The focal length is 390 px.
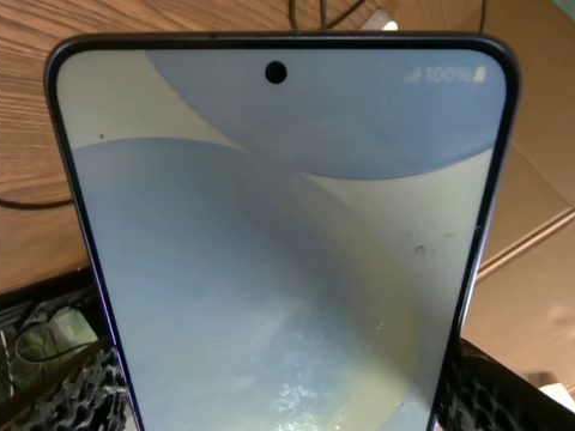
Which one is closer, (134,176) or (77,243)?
(134,176)

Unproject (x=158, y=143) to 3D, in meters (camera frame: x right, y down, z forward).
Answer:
(-0.022, -0.012, 0.066)

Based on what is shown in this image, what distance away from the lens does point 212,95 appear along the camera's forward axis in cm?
6.2

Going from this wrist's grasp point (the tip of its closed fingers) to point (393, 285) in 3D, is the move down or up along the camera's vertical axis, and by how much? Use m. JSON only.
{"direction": "up", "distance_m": 0.020}

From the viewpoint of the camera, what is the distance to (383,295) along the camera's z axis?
3.04 inches

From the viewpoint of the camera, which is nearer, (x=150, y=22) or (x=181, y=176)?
(x=181, y=176)

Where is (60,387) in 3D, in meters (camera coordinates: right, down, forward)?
(-0.039, 0.029, 0.066)

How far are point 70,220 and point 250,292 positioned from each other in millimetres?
389

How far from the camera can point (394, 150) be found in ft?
0.210

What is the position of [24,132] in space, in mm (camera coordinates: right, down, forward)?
(-181, -57, 267)

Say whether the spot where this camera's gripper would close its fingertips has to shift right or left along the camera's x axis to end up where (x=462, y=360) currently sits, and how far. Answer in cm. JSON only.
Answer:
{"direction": "right", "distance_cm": 3.7}

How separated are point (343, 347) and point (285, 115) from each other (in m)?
0.051

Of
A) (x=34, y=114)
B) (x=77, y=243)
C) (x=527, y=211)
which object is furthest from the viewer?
(x=527, y=211)

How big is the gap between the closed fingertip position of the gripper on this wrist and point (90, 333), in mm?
515

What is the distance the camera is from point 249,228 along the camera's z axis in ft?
0.238

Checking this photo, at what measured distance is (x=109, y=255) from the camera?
77 millimetres

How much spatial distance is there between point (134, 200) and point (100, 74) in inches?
0.87

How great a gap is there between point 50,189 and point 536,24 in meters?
0.882

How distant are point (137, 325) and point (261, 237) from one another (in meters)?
0.036

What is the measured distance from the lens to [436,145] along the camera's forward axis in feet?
0.207

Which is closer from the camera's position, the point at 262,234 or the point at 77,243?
the point at 262,234

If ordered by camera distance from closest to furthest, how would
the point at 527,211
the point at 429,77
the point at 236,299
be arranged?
the point at 429,77 < the point at 236,299 < the point at 527,211

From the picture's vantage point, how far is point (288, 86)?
61 mm

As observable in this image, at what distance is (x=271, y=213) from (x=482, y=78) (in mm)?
40

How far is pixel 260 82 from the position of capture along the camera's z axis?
6.1 centimetres

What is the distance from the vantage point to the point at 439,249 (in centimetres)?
7.2

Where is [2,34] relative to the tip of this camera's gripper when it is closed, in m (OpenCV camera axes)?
(-0.150, -0.130, 0.109)
